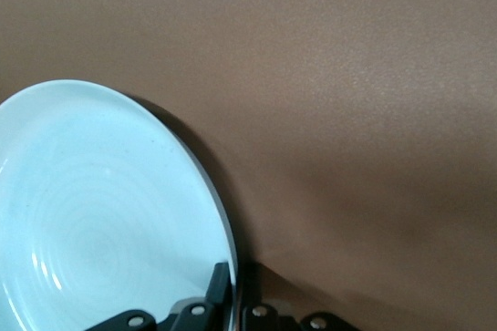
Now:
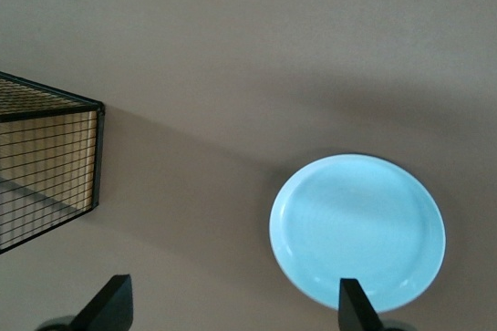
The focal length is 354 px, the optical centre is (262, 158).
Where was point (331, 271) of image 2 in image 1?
[54, 325]
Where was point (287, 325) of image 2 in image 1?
out of view
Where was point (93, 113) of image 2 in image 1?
out of view
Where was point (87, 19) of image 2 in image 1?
out of view
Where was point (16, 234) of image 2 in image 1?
out of view
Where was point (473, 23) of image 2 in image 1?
out of view
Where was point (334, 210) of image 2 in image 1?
[75, 203]
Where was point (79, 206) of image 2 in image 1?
out of view
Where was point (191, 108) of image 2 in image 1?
out of view
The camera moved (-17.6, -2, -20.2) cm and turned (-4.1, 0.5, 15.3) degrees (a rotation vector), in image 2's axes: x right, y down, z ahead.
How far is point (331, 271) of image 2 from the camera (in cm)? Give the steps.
Same point in image 1: (54, 325)
Lens distortion: small
With the camera's turn undone = (54, 325) rotated by (4.1, -0.5, -15.3) degrees = (104, 343)
Shift in x = 104 - 331 = -227 px
Pixels from centre = 104 - 262 = -158 px
Depth = (focal length * move right - pixels from centre * move ahead) / shift = (354 * (-17.6) - (-158) * (-20.2)) / (-227) = (-6230.4 - 3191.6) / (-227) = -9422 / (-227) = 41.5 cm
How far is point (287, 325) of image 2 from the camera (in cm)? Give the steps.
Same point in image 1: out of view, so can't triangulate
Depth by eye ~ 45.2 cm
